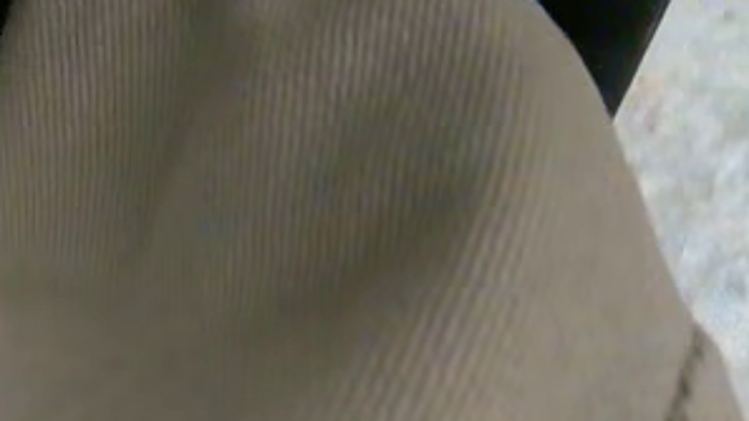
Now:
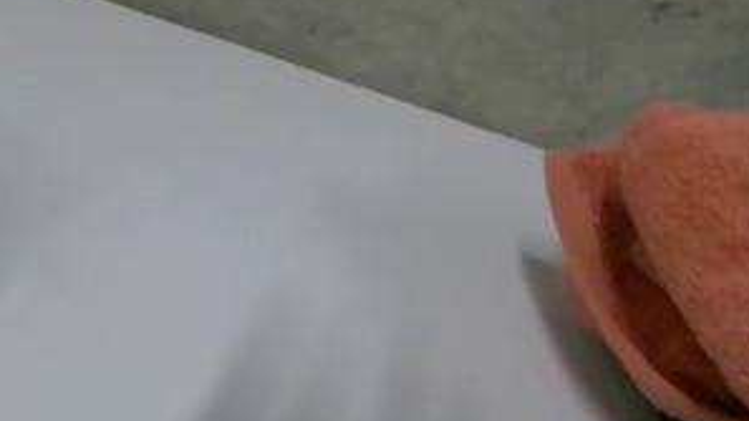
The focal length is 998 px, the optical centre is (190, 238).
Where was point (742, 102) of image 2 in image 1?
out of view
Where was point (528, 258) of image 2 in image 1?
out of view
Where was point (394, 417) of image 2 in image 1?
out of view
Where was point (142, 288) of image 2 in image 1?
out of view
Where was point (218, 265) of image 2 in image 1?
out of view
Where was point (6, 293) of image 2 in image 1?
out of view
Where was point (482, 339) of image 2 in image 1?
out of view
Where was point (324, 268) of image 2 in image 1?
out of view
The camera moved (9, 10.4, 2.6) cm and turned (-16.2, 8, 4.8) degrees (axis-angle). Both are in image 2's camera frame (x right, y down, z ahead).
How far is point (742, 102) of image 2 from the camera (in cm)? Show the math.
Same point in image 1: out of view, so can't triangulate
Depth by eye ~ 60.9 cm
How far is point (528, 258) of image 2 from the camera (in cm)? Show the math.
Same point in image 1: out of view, so can't triangulate
Depth by eye ~ 49.4 cm
